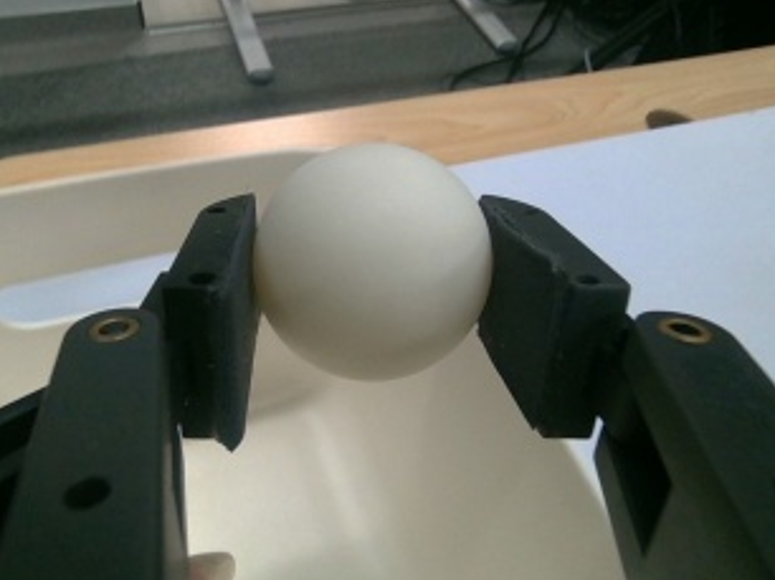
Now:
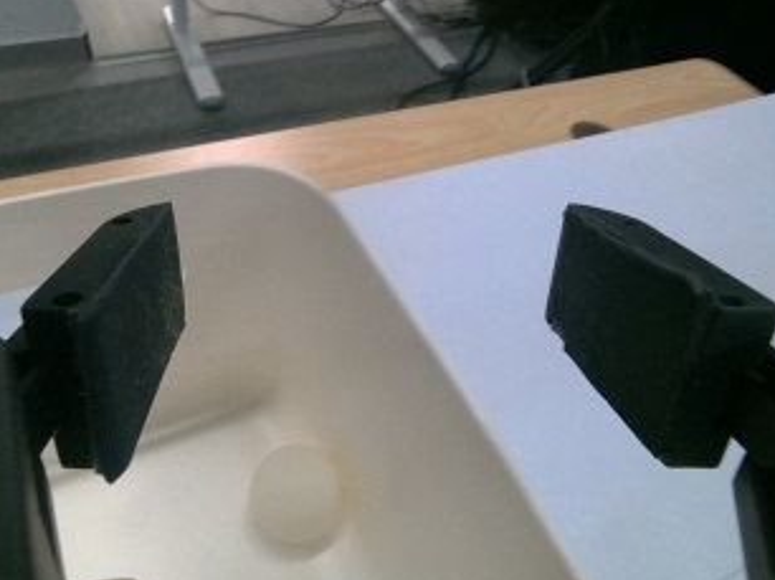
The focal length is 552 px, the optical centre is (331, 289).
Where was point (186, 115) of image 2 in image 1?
[234, 87]
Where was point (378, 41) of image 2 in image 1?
[434, 16]
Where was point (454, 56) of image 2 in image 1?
[512, 34]
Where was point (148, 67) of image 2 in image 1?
[198, 37]
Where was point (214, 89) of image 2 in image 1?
[263, 62]
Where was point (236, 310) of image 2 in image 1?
hidden
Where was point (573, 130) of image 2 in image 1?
[649, 119]
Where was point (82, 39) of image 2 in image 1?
[135, 6]
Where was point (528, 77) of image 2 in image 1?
[590, 59]
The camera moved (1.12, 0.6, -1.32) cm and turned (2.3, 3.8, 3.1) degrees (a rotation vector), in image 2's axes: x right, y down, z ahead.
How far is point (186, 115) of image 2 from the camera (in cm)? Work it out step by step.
In image 1: (234, 87)
Lens distortion: small
With the camera's turn undone = (234, 87) rotated by (-2.3, -3.8, -3.1) degrees = (187, 116)
Shift in x = 187 − 186 = 1 px, too small to triangulate
Depth ≈ 152.3 cm
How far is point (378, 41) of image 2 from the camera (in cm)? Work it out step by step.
In image 1: (434, 16)
Lens distortion: small
With the camera's turn undone = (434, 16) rotated by (-2.3, -3.8, -3.1) degrees = (381, 41)
Shift in x = 381 − 378 = 3 px, too small to triangulate
Depth ≈ 191.2 cm
